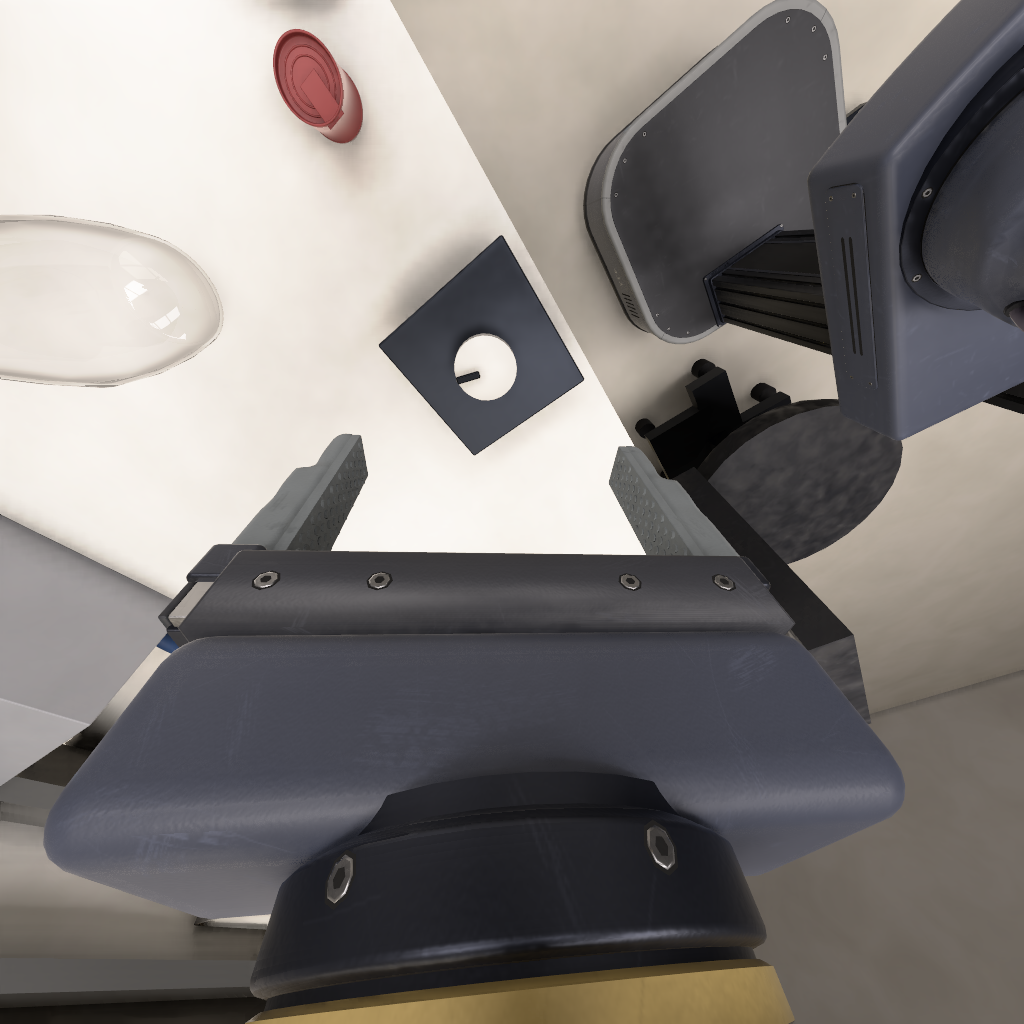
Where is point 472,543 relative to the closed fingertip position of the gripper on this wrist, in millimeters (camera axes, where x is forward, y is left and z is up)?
(374, 50, -70)

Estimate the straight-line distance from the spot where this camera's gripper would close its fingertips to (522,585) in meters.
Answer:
0.10

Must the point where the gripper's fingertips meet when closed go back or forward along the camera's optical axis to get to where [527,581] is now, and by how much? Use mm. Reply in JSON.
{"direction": "back", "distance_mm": 89}

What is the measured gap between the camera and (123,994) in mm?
604

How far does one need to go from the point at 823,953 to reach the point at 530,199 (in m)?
4.51

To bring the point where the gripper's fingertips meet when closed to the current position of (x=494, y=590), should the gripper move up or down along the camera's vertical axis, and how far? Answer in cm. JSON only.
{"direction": "down", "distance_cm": 3.8}

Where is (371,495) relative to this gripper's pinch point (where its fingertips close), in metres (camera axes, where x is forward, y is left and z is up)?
(0.315, 0.177, -0.001)

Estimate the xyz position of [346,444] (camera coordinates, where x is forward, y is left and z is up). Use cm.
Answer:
(14.2, 6.5, 2.7)

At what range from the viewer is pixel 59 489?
1.466 feet

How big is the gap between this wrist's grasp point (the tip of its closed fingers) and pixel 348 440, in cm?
6.0

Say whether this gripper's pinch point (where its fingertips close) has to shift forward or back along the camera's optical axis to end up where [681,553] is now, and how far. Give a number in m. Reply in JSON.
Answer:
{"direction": "back", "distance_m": 0.053}

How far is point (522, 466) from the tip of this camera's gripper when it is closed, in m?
0.30

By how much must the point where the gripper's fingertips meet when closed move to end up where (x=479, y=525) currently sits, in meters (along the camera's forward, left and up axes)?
(0.355, 0.038, -0.043)

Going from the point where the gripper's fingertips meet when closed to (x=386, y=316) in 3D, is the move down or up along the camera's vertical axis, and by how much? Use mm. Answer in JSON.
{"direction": "up", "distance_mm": 170}

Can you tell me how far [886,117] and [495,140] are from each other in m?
0.95

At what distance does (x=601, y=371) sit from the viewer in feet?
4.04

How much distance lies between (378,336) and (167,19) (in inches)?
8.71

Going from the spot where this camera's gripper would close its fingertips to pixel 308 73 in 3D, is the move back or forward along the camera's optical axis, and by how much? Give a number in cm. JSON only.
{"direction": "forward", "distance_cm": 7.1}

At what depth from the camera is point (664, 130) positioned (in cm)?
71.6

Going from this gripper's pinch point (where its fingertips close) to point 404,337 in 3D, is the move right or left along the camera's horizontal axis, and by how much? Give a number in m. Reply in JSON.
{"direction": "left", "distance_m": 0.081}
